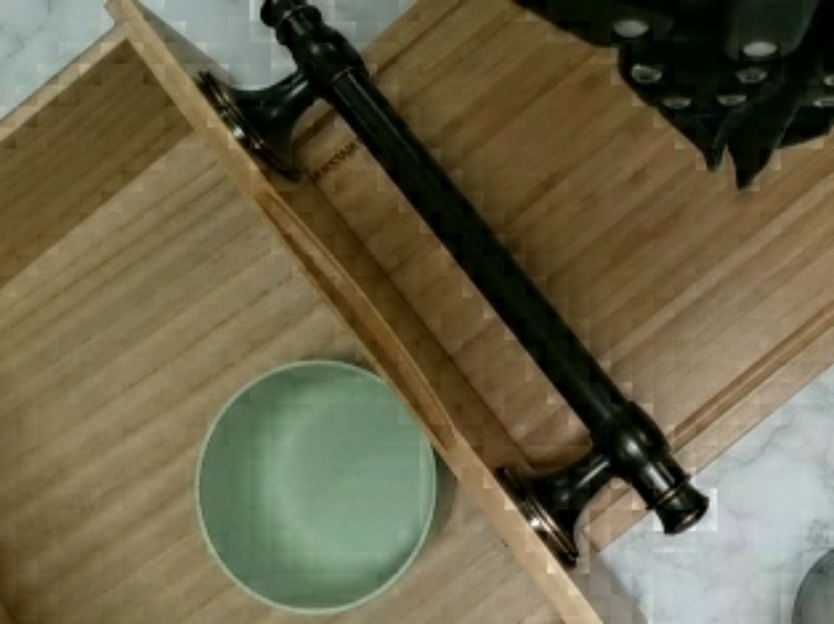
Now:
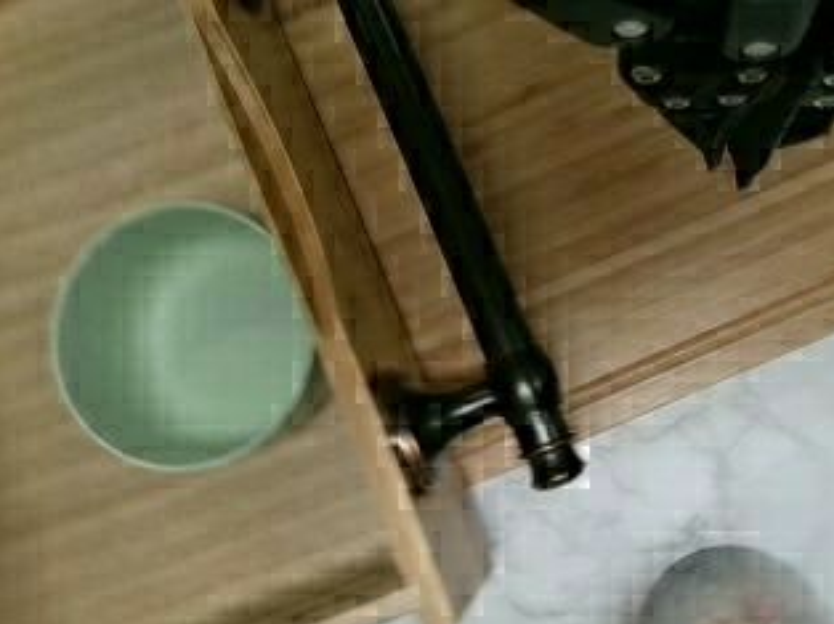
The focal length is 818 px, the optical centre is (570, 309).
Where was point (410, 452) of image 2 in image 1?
[551, 531]
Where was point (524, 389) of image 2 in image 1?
[632, 445]
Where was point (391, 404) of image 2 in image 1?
[520, 492]
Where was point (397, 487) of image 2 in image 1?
[550, 565]
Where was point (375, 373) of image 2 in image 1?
[497, 468]
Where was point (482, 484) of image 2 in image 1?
[609, 547]
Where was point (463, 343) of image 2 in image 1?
[553, 422]
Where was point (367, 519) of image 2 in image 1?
[518, 607]
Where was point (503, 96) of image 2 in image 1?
[528, 192]
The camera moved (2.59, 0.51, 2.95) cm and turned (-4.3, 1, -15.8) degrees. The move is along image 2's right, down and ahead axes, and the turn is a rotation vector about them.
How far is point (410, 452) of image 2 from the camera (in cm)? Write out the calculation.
Same point in image 1: (551, 531)
Lens distortion: small
Corrected for the turn = (551, 531) rotated by (4.3, -1, 15.8) degrees = (487, 452)
Parallax in x = 487 - 410 = 77 px
Pixels from centre = 487 - 570 = -83 px
Depth = (focal length * move right - pixels from centre * move ahead) / parallax = (818 * 2.59 - (-83) * 2.95) / 77 = (2118.62 - (-244.85)) / 77 = 2363.47 / 77 = 30.7 cm
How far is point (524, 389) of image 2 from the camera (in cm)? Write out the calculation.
Same point in image 1: (632, 445)
Lens distortion: small
Corrected for the turn = (632, 445) rotated by (4.3, -1, 15.8) degrees = (587, 393)
Parallax in x = 587 - 524 = 63 px
Pixels from centre = 587 - 570 = 17 px
Depth = (focal length * move right - pixels from centre * move ahead) / parallax = (818 * 2.59 - 17 * 2.95) / 63 = (2118.62 - 50.15) / 63 = 2068.47 / 63 = 32.8 cm
